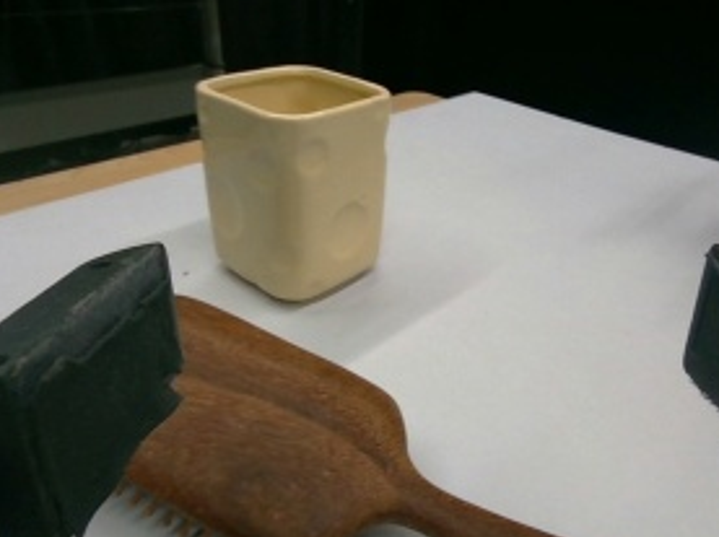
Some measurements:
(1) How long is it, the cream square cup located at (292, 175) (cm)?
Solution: ~14.2 cm
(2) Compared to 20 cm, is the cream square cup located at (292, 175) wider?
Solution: no
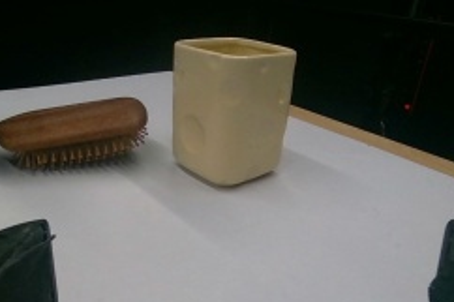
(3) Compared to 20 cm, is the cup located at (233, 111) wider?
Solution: no
